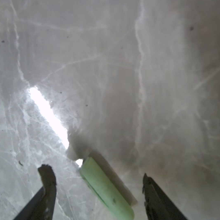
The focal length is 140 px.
**Question:** distance camera the cap at (x=106, y=194)
**Answer:** about 4.1 inches

**Question:** Shift the hand to face the cap at (x=106, y=194): how much over and up or down?
**Answer:** right: 0.3 inches; down: 0.5 inches

